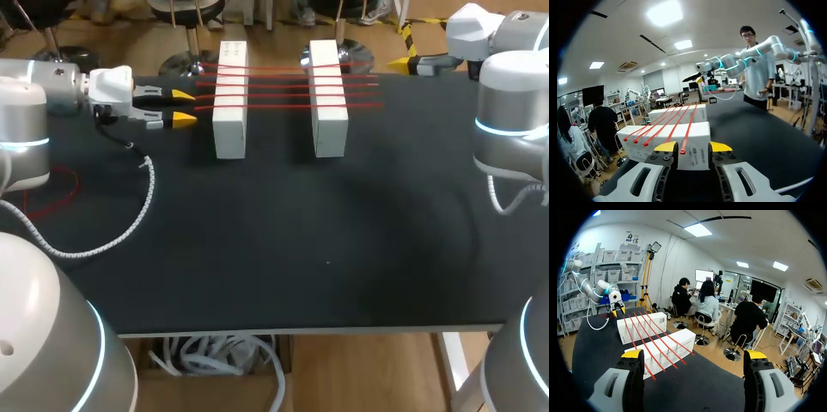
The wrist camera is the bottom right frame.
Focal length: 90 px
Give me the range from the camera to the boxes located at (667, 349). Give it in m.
It's roughly 0.259m from the lens.
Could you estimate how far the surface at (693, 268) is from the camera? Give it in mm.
Looks like 3343mm.
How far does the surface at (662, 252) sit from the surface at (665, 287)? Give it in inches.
~47.0in
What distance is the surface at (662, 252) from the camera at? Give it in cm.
The camera is 211.7cm from the surface at (662, 252).
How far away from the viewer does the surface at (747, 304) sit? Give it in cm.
113.9cm, roughly.
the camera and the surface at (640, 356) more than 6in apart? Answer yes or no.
No.
